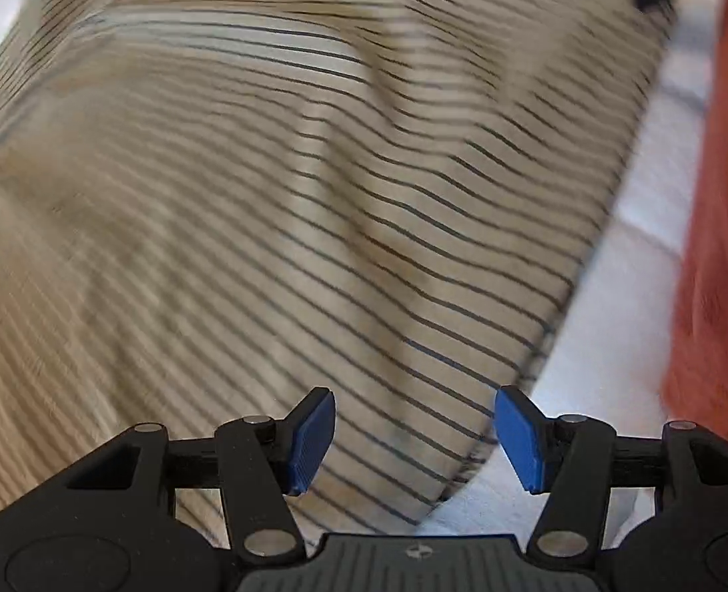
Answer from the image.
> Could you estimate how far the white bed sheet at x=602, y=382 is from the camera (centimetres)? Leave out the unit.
18.8
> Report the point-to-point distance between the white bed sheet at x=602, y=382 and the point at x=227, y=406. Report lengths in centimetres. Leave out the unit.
16.9
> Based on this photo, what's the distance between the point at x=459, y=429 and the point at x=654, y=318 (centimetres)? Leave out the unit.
9.9
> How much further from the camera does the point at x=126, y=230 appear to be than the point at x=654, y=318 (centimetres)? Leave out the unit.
8.3
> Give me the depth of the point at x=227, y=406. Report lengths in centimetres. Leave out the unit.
22.5
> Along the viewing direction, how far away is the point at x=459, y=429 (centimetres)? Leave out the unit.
19.7
